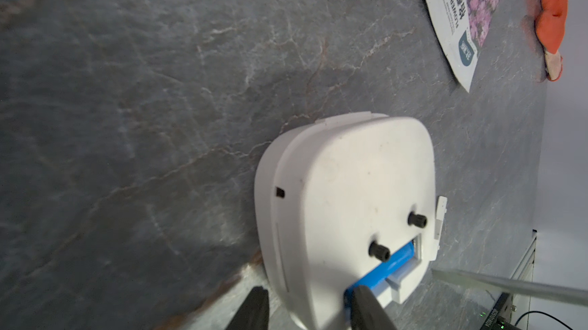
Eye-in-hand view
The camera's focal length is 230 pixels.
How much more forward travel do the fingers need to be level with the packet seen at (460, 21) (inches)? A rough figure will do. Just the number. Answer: 6
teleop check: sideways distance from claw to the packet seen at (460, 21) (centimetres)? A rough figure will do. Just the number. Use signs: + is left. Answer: -13
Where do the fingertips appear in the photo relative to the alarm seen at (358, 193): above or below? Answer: Below
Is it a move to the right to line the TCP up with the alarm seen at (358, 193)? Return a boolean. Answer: True
